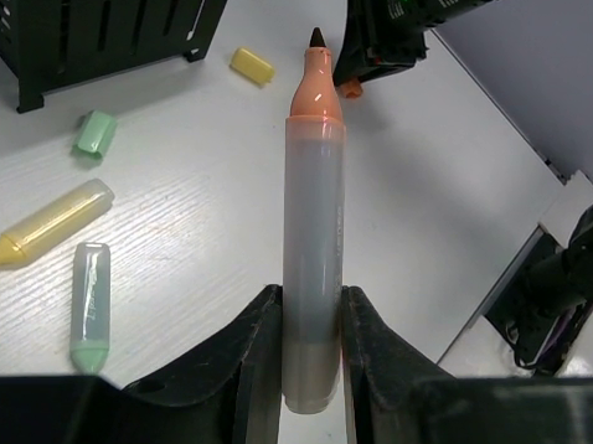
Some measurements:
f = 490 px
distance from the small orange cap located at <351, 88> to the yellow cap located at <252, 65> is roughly 12.4 centimeters
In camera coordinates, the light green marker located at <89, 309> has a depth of 33.6 centimeters.
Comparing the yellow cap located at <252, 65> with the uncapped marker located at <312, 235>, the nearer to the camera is the uncapped marker.
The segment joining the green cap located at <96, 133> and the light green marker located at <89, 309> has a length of 14.5 centimeters.
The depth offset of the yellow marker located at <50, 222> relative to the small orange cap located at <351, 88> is -21.6 centimeters.
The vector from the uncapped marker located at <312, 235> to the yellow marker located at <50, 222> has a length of 29.0 centimeters.
